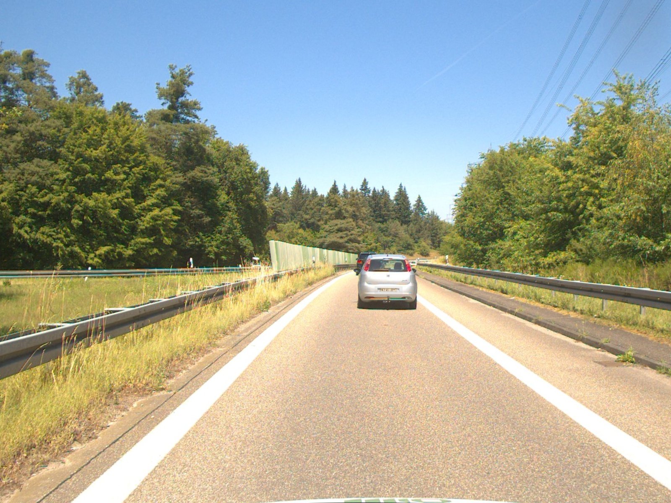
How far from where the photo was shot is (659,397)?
24.0 ft

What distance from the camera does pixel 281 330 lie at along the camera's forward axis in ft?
44.0

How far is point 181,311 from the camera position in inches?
449

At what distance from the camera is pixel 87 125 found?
6256 cm

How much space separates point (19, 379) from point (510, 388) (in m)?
5.18

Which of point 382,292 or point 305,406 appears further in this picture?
point 382,292

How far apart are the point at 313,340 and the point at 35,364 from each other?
6235 millimetres

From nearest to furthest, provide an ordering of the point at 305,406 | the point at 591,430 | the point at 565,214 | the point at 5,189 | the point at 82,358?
1. the point at 591,430
2. the point at 305,406
3. the point at 82,358
4. the point at 565,214
5. the point at 5,189

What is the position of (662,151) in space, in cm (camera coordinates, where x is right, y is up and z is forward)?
(1230, 358, 2495)

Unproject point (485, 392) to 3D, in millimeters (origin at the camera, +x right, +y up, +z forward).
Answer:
(1701, -1524, 7649)

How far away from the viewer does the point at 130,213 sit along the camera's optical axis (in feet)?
209

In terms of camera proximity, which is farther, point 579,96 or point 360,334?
point 579,96

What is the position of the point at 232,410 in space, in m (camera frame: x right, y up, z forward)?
(-1.00, -1.48, 6.67)

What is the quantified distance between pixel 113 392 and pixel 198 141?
6526cm

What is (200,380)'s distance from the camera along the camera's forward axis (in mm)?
8130

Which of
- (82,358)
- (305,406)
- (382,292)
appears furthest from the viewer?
(382,292)

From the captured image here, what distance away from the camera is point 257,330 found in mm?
13288

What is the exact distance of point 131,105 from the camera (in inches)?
2882

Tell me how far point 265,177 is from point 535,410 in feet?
222

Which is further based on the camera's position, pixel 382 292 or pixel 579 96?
pixel 579 96

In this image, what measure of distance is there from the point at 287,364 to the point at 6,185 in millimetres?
56486

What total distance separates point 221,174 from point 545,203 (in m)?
47.1

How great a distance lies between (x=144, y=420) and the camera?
20.3 ft
